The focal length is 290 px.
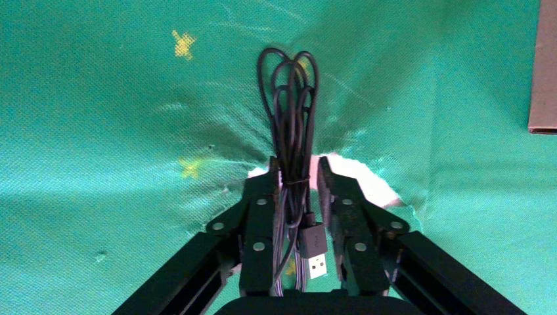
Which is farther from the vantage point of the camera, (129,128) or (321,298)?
(129,128)

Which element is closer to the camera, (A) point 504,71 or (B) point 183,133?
(B) point 183,133

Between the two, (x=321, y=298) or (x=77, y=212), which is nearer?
(x=321, y=298)

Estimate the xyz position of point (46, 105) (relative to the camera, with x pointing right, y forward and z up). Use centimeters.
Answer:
(-12.6, 15.3, 3.0)

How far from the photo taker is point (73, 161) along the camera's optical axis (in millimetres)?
158

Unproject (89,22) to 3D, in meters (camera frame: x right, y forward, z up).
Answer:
(-0.102, 0.152, 0.074)

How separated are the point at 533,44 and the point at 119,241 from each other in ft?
1.007

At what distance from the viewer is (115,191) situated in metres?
0.164

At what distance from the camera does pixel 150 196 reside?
0.550 feet

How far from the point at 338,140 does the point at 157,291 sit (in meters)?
0.137

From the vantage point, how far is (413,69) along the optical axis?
188mm

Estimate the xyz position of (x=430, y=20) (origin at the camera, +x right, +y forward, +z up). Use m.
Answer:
(0.099, 0.186, 0.092)

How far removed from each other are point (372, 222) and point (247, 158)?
0.306ft

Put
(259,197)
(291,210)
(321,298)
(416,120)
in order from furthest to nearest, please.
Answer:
(416,120) → (291,210) → (259,197) → (321,298)

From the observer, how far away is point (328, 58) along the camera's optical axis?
177 mm

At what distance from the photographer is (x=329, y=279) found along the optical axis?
172mm

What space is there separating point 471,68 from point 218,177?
18.6 cm

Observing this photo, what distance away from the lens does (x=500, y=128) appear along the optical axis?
0.206 metres

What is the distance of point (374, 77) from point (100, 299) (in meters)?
0.217

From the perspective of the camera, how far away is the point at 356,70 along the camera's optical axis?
0.181 metres

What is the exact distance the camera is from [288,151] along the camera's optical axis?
14.7 centimetres

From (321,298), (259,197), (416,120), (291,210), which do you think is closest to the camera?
(321,298)

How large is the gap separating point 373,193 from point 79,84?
7.34 inches
